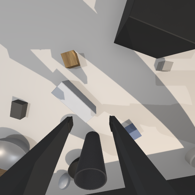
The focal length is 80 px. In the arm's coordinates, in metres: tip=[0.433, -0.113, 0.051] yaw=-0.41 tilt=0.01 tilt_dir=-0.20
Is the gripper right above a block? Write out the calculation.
Block: pixel (75, 100)
Where the gripper would land: (92, 101)
Gap right in the picture ≈ -0.039 m
Gap up in the picture ≈ 0.019 m
Picture right, in the arm's axes = (cos(yaw), sin(yaw)) = (cos(-0.41), sin(-0.41)) = (0.917, -0.399)
Picture up, in the arm's axes = (-sin(yaw), cos(yaw)) = (0.399, 0.917)
Move = gap right * picture right + gap up * picture up = -0.039 * (0.917, -0.399) + 0.019 * (0.399, 0.917) = (-0.028, 0.033) m
Goal = tip + move = (0.433, -0.113) + (-0.028, 0.033) = (0.405, -0.080) m
Distance to move = sqrt((-0.028)^2 + 0.033^2) = 0.043 m
Lined up (within 0.02 m)? 0.043 >= 0.02, so no
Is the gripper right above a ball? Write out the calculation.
Ball: pixel (64, 181)
Where the gripper would land: (92, 101)
Gap right in the picture ≈ -0.111 m
Gap up in the picture ≈ -0.295 m
Picture right, in the arm's axes = (cos(yaw), sin(yaw)) = (cos(-0.41), sin(-0.41)) = (0.917, -0.399)
Picture up, in the arm's axes = (-sin(yaw), cos(yaw)) = (0.399, 0.917)
Move = gap right * picture right + gap up * picture up = -0.111 * (0.917, -0.399) + (-0.295) * (0.399, 0.917) = (-0.219, -0.226) m
Goal = tip + move = (0.433, -0.113) + (-0.219, -0.226) = (0.214, -0.339) m
Distance to move = sqrt((-0.219)^2 + (-0.226)^2) = 0.315 m
Lined up (within 0.02 m)? 0.315 >= 0.02, so no
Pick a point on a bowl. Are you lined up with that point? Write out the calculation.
Bowl: pixel (11, 151)
Where the gripper would land: (92, 101)
Gap right in the picture ≈ -0.290 m
Gap up in the picture ≈ -0.181 m
Picture right, in the arm's axes = (cos(yaw), sin(yaw)) = (cos(-0.41), sin(-0.41)) = (0.917, -0.399)
Picture up, in the arm's axes = (-sin(yaw), cos(yaw)) = (0.399, 0.917)
Move = gap right * picture right + gap up * picture up = -0.290 * (0.917, -0.399) + (-0.181) * (0.399, 0.917) = (-0.338, -0.050) m
Goal = tip + move = (0.433, -0.113) + (-0.338, -0.050) = (0.095, -0.163) m
Distance to move = sqrt((-0.338)^2 + (-0.050)^2) = 0.342 m
Lined up (within 0.02 m)? 0.342 >= 0.02, so no
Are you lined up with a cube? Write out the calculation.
Cube: pixel (164, 66)
Where the gripper would land: (92, 101)
Gap right in the picture ≈ 0.174 m
Gap up in the picture ≈ 0.091 m
Picture right, in the arm's axes = (cos(yaw), sin(yaw)) = (cos(-0.41), sin(-0.41)) = (0.917, -0.399)
Picture up, in the arm's axes = (-sin(yaw), cos(yaw)) = (0.399, 0.917)
Move = gap right * picture right + gap up * picture up = 0.174 * (0.917, -0.399) + 0.091 * (0.399, 0.917) = (0.196, 0.014) m
Goal = tip + move = (0.433, -0.113) + (0.196, 0.014) = (0.629, -0.099) m
Distance to move = sqrt(0.196^2 + 0.014^2) = 0.196 m
Lined up (within 0.02 m)? 0.196 >= 0.02, so no
